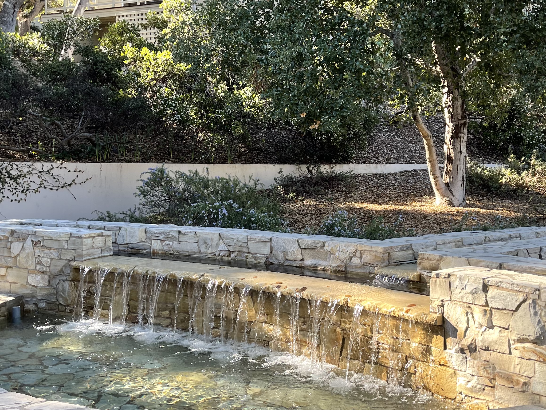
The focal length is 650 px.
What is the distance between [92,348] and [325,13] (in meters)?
5.73

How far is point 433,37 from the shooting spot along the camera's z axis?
341 inches

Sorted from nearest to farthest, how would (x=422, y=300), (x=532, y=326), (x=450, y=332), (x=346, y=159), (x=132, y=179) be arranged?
(x=532, y=326) < (x=450, y=332) < (x=422, y=300) < (x=132, y=179) < (x=346, y=159)

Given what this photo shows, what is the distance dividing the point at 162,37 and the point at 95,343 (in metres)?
9.35

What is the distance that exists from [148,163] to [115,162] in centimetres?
60

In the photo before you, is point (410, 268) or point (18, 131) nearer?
point (410, 268)

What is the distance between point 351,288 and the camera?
5800 millimetres

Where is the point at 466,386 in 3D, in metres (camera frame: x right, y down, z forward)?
(1.30, 1.21, 4.24)

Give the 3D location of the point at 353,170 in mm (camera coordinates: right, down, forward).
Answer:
(1802, -764, 14404)

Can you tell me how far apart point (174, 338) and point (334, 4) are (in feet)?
18.0

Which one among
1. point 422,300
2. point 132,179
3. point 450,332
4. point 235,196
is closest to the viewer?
point 450,332

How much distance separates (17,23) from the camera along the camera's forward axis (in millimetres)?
16083

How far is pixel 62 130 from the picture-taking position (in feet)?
40.2

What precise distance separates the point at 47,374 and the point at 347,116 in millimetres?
5604

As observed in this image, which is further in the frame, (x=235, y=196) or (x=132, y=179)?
(x=132, y=179)

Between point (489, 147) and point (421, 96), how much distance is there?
7463mm

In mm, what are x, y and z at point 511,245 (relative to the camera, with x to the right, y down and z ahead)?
(2408, 409, 6407)

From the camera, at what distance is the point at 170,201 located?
34.9 feet

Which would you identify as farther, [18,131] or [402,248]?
[18,131]

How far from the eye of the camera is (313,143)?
14313 millimetres

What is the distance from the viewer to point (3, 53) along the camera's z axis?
11.8 meters

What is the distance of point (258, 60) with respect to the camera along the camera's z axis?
31.6 feet

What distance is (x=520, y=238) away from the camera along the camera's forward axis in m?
7.32
